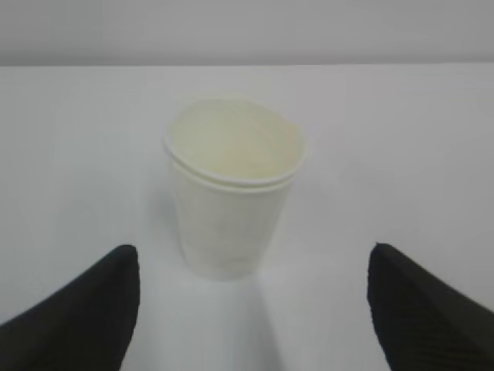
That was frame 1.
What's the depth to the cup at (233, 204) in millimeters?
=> 178 millimeters
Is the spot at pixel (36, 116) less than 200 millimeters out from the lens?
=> no
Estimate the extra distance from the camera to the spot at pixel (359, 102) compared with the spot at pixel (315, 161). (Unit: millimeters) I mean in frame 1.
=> 86 millimeters
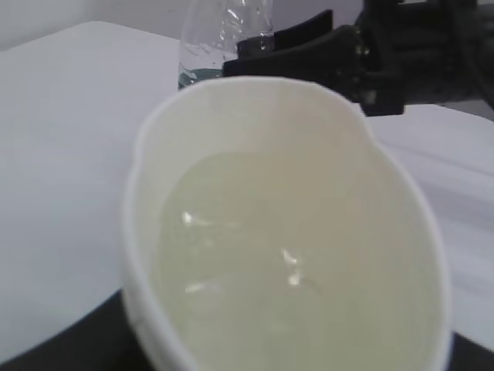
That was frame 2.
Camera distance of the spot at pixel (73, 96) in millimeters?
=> 357 millimeters
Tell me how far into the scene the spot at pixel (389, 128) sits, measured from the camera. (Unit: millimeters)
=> 403 millimeters
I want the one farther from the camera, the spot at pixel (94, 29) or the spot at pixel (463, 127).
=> the spot at pixel (94, 29)
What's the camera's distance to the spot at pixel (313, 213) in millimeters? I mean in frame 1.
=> 283 millimeters
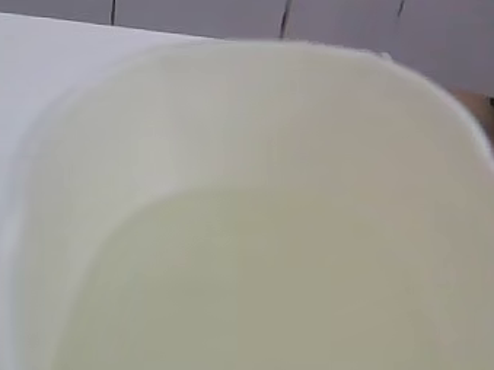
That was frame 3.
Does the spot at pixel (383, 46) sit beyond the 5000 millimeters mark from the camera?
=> no
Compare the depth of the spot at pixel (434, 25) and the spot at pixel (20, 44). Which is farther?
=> the spot at pixel (434, 25)
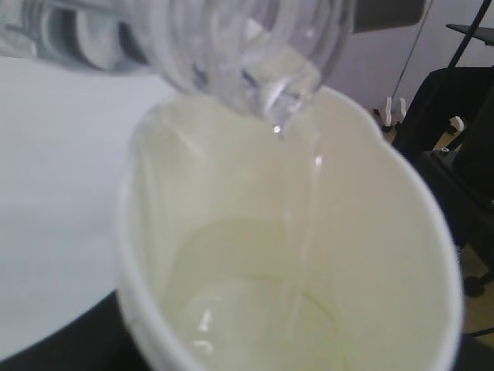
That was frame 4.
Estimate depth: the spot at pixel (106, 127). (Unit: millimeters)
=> 329 millimeters
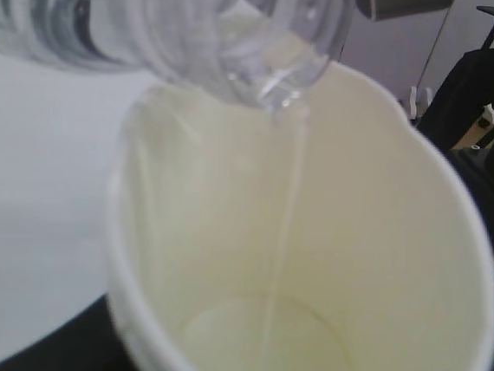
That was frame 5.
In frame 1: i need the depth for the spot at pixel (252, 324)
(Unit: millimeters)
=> 212 millimeters
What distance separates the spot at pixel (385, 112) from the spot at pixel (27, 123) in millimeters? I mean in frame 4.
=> 2083 millimeters
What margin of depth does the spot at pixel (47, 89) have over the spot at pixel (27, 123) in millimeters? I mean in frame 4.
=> 49 millimeters
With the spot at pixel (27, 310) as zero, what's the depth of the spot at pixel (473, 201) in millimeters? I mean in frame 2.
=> 131 millimeters
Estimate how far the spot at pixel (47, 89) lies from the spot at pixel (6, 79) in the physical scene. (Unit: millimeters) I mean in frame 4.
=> 46 millimeters
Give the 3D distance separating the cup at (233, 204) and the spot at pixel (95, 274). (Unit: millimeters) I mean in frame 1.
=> 93 millimeters
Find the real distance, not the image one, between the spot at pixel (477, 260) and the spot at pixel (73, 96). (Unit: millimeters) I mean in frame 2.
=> 357 millimeters
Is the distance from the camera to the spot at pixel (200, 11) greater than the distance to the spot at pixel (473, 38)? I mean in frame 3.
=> no
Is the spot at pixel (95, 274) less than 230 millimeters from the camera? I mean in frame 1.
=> yes
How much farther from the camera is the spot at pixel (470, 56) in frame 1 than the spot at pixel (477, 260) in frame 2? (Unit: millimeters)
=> 292 millimeters
